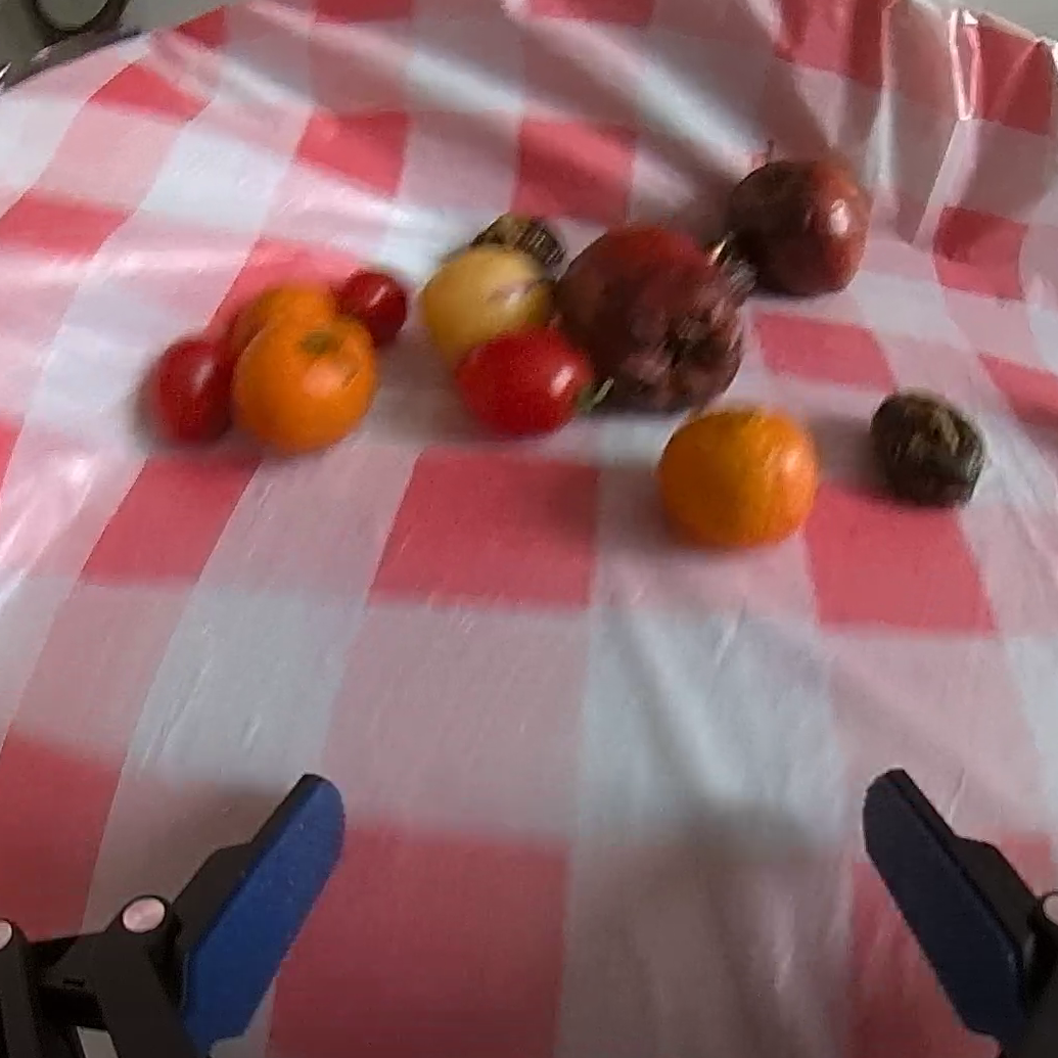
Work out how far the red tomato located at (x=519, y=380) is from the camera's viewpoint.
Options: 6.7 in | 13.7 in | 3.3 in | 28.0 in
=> 6.7 in
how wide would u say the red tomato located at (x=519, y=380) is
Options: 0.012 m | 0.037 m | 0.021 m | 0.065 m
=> 0.037 m
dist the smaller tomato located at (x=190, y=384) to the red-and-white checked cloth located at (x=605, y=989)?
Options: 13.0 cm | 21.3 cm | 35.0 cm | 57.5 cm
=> 21.3 cm
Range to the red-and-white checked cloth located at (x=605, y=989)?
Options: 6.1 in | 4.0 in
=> 4.0 in
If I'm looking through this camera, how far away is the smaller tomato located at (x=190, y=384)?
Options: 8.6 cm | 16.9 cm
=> 16.9 cm
